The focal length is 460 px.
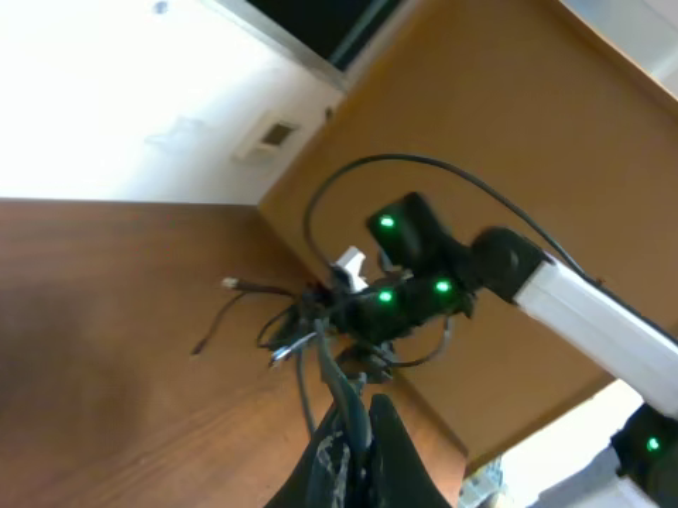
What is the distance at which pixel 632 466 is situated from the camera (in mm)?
411

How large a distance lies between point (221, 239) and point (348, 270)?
1.617 ft

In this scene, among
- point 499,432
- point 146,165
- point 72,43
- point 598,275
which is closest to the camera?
point 72,43

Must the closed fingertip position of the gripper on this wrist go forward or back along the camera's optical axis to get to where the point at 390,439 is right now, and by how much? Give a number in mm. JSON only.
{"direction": "back", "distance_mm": 23}

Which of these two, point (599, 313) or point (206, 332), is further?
point (206, 332)

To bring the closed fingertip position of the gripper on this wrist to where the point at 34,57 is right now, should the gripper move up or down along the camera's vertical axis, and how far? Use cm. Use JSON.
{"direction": "up", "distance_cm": 25.2}

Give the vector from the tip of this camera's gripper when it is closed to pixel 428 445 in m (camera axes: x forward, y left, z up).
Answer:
(0.837, -0.180, -0.361)

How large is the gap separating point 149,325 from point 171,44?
387mm

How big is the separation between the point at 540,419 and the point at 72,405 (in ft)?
2.796

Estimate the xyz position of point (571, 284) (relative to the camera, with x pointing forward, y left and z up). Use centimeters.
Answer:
(41.7, -21.9, -2.9)

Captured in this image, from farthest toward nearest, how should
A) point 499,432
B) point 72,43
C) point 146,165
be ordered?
1. point 499,432
2. point 146,165
3. point 72,43

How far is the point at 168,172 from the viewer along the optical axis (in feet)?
2.805

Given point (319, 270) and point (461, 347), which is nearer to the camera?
point (461, 347)

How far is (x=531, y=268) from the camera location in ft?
1.377

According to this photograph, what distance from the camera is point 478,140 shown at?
0.951m

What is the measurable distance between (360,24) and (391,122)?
0.694 feet

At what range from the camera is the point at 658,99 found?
787 mm

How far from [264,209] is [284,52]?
0.470 meters

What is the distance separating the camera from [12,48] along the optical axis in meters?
0.504

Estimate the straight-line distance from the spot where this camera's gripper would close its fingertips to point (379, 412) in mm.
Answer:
13

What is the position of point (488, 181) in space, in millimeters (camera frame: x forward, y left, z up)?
(949, -315, 154)

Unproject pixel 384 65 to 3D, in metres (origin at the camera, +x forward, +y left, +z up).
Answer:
(1.032, -0.105, 0.427)

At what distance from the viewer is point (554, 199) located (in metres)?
0.888

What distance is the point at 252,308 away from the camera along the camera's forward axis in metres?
0.862

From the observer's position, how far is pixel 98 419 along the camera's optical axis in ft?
1.670

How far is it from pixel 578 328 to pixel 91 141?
2.210 ft
